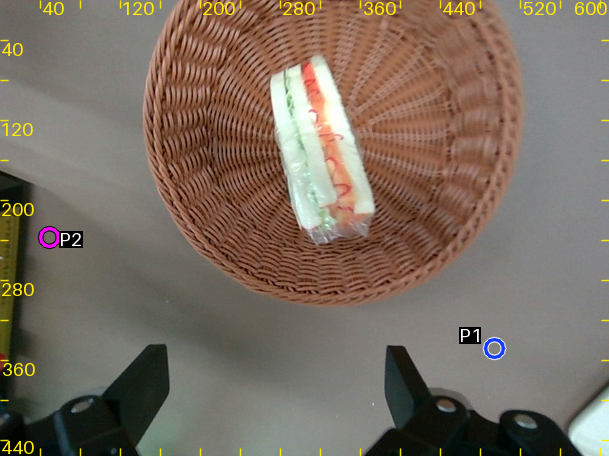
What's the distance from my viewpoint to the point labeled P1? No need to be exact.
40 centimetres
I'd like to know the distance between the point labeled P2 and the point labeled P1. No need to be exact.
51 centimetres
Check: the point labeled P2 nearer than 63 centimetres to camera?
yes
